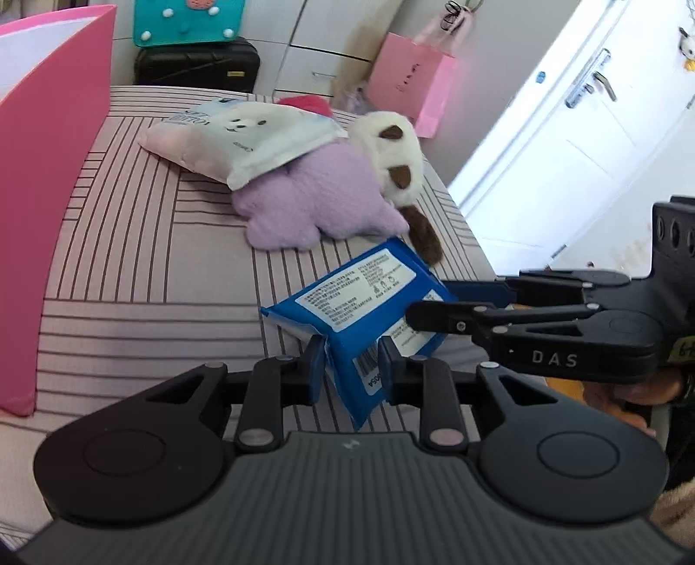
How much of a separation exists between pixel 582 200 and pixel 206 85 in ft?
4.564

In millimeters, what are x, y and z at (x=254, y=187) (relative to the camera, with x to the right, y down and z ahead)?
(-60, -51, 194)

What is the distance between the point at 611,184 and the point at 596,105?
1.789ft

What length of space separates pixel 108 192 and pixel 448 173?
0.817 meters

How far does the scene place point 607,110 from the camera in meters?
0.665

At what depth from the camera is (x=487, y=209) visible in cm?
95.9

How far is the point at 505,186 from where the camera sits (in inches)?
34.67

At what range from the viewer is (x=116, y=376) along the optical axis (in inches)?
4.88

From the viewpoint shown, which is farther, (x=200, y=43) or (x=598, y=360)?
(x=200, y=43)

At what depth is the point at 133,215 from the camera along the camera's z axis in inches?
7.03

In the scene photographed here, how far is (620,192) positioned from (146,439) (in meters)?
1.700

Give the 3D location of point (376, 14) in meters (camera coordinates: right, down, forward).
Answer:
(0.095, -0.899, 0.893)

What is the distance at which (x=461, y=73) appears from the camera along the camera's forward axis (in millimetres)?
737

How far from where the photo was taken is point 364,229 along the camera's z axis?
0.750 feet

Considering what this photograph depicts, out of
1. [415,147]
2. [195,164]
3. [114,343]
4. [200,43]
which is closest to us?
[114,343]

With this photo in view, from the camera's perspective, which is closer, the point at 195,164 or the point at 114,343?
the point at 114,343

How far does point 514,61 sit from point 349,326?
78.9 centimetres

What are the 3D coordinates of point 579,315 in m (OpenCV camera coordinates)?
(0.111, 0.023, 0.127)

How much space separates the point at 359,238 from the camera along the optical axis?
0.247 m

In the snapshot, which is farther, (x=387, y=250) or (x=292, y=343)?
(x=387, y=250)

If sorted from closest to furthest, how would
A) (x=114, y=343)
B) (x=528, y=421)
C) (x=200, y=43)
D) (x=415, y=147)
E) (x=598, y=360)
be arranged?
(x=528, y=421) < (x=598, y=360) < (x=114, y=343) < (x=415, y=147) < (x=200, y=43)

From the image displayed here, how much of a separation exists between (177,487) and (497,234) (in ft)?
3.987

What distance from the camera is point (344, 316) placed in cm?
16.5
